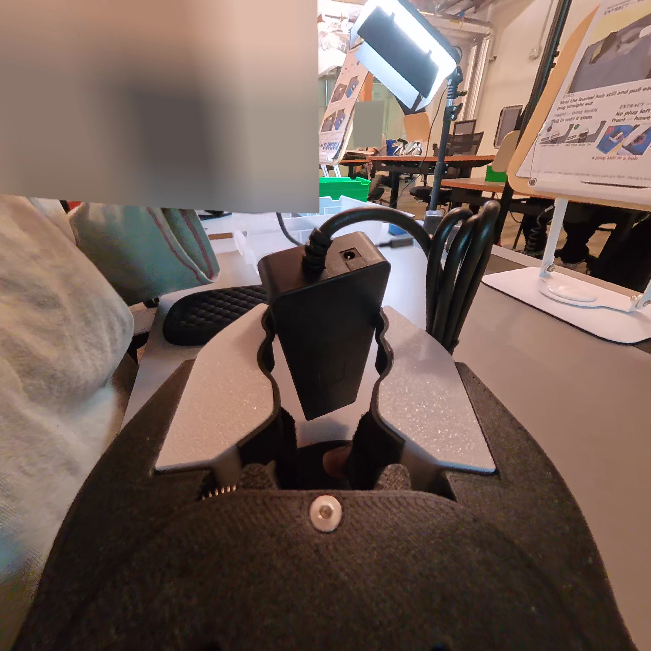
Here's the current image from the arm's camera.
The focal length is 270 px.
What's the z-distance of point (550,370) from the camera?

It's roughly 29.8 cm from the lens.

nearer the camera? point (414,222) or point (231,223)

Should be point (414,222).

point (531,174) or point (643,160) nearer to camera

The nearer one is point (643,160).

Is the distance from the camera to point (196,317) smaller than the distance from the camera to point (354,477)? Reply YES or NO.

NO

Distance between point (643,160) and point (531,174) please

That's roughly 13.2 cm.

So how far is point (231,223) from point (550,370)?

approx 85.5 cm

